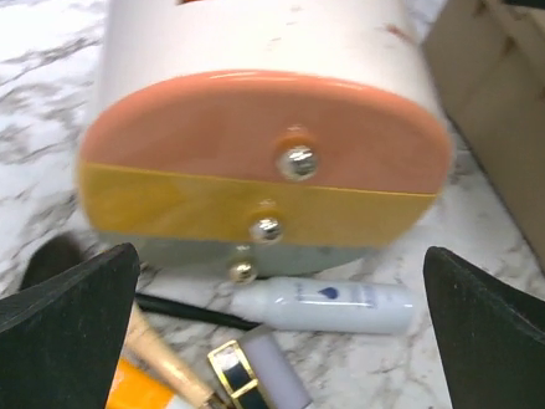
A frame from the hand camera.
lens-to-surface at (220, 400) distance: 376 mm.
distance between the surface at (26, 138) and the surface at (135, 276): 362 mm.
farther item, the surface at (26, 138) vs the surface at (508, 229): The surface at (508, 229).
depth at the surface at (135, 276): 153 mm.
